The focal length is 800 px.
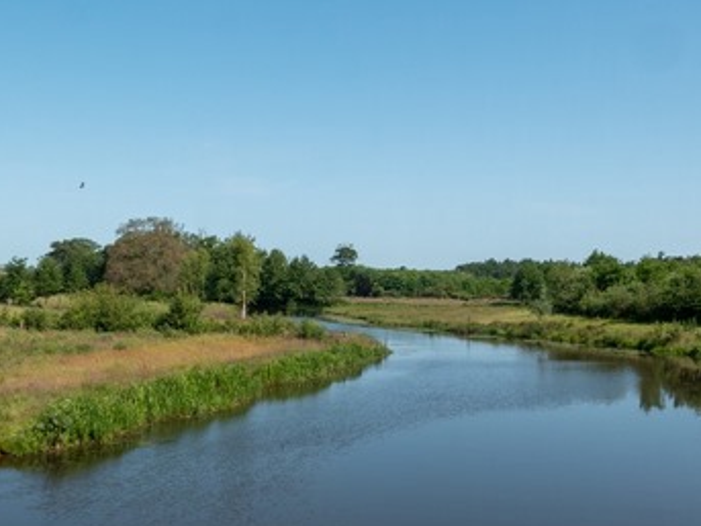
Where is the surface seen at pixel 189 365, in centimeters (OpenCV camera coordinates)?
(-782, 499, 3927)

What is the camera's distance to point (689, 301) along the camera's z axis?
69262 mm

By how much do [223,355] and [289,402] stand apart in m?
9.71

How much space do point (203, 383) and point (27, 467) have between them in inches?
484

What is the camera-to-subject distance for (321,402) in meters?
36.4

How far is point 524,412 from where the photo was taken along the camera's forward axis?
3410 centimetres

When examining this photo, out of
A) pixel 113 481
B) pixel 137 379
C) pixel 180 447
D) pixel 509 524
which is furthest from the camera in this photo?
pixel 137 379

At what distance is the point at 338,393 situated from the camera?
129 ft

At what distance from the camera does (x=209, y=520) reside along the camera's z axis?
701 inches

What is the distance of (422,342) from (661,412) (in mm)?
44162

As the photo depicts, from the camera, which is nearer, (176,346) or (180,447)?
(180,447)

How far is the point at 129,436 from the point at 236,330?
30.3 metres

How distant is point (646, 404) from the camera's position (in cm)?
3665

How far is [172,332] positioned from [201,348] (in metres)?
6.55

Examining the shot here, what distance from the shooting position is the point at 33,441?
78.5 feet

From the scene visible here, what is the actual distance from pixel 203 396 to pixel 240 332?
76.9ft

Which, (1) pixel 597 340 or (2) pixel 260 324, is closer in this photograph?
(2) pixel 260 324

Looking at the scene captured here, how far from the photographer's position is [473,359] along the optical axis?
5943cm

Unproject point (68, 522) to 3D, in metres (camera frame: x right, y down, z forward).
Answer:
(-6.09, 5.63, 17.58)

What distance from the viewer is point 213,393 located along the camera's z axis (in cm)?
3412

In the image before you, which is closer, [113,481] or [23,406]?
[113,481]

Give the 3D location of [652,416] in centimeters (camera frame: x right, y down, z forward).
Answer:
(1281, 650, 3331)

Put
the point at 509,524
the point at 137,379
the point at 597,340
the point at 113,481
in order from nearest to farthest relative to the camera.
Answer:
the point at 509,524, the point at 113,481, the point at 137,379, the point at 597,340
